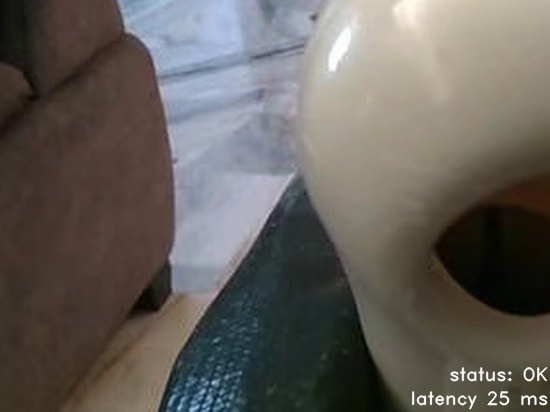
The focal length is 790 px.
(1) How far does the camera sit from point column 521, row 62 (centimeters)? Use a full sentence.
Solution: Point column 521, row 62 has a depth from the camera of 6.4 cm.
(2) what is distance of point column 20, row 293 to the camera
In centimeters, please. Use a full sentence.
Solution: Measured from the camera, point column 20, row 293 is 90.7 cm away.
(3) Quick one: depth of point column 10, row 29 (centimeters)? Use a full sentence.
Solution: Looking through the camera, point column 10, row 29 is about 90.0 cm away.
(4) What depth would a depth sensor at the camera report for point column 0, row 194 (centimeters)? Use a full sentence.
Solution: Measured from the camera, point column 0, row 194 is 87.0 cm away.
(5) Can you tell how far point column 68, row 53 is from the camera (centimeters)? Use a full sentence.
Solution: Relative to the camera, point column 68, row 53 sits at a depth of 95.0 cm.
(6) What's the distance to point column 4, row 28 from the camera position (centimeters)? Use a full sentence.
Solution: Measured from the camera, point column 4, row 28 is 89.8 cm away.
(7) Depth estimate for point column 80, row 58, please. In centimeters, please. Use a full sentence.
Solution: The range from the camera to point column 80, row 58 is 96.7 cm.
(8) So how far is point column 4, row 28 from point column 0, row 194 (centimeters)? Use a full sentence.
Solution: The actual distance between point column 4, row 28 and point column 0, row 194 is close to 18.3 cm.
